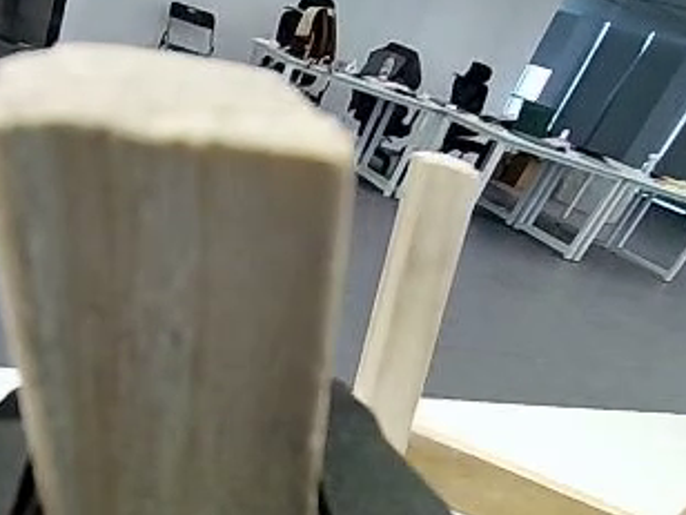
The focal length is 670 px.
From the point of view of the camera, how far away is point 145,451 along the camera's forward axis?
0.052m

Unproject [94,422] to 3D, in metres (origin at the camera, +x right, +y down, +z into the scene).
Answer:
(-0.020, 0.013, 0.051)

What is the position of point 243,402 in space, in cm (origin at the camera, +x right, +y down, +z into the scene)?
(-0.8, 1.2, 5.3)

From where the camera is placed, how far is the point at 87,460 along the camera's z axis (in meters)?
0.052

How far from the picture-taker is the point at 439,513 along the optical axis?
0.061 metres

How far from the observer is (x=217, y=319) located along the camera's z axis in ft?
0.168

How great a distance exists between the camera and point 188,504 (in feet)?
0.177

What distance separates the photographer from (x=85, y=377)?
0.050m

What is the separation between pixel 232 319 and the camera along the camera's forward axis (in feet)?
0.169

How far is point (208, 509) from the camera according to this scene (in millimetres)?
54

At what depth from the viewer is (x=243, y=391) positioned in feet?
0.172
